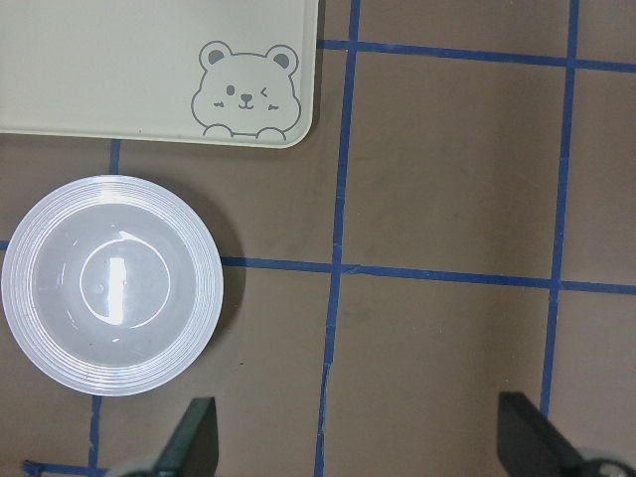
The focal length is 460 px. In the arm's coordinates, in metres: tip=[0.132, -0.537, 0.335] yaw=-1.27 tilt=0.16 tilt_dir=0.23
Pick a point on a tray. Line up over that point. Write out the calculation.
Tray: pixel (215, 72)
Where the gripper would land: (329, 308)
Error right in the image ≈ -0.116 m
Error up in the image ≈ 0.254 m
Image right, in the arm's axes = (cos(yaw), sin(yaw)) = (cos(-1.27), sin(-1.27)) = (0.296, -0.955)
Image up, in the arm's axes = (-sin(yaw), cos(yaw)) = (0.955, 0.296)
Move = error right * image right + error up * image up = -0.116 * (0.296, -0.955) + 0.254 * (0.955, 0.296) = (0.208, 0.186) m
New position = tip + move = (0.132, -0.537) + (0.208, 0.186) = (0.340, -0.351) m
Distance to move = sqrt(0.208^2 + 0.186^2) = 0.279 m
Already lined up (within 0.02 m)? 0.279 >= 0.02, so no
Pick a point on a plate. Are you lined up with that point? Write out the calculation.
Plate: pixel (113, 273)
Where the gripper would land: (329, 308)
Error right in the image ≈ -0.228 m
Error up in the image ≈ 0.041 m
Image right, in the arm's axes = (cos(yaw), sin(yaw)) = (cos(-1.27), sin(-1.27)) = (0.296, -0.955)
Image up, in the arm's axes = (-sin(yaw), cos(yaw)) = (0.955, 0.296)
Move = error right * image right + error up * image up = -0.228 * (0.296, -0.955) + 0.041 * (0.955, 0.296) = (-0.028, 0.230) m
New position = tip + move = (0.132, -0.537) + (-0.028, 0.230) = (0.104, -0.307) m
Distance to move = sqrt((-0.028)^2 + 0.230^2) = 0.232 m
Lined up (within 0.02 m)? 0.232 >= 0.02, so no
